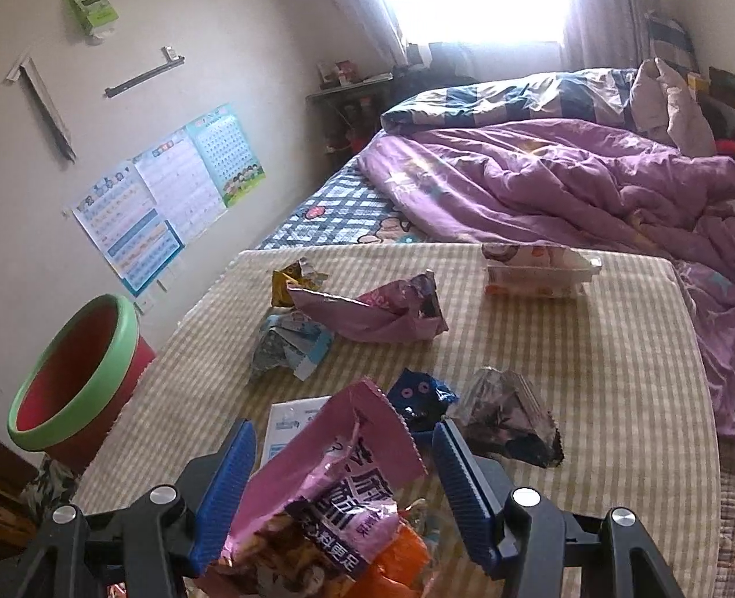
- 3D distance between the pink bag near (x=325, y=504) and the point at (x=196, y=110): 214 centimetres
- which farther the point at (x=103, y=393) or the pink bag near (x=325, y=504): The point at (x=103, y=393)
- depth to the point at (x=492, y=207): 96 centimetres
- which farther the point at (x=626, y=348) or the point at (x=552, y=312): The point at (x=552, y=312)
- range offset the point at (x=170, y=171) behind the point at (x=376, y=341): 128 centimetres
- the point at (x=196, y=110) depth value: 165 centimetres
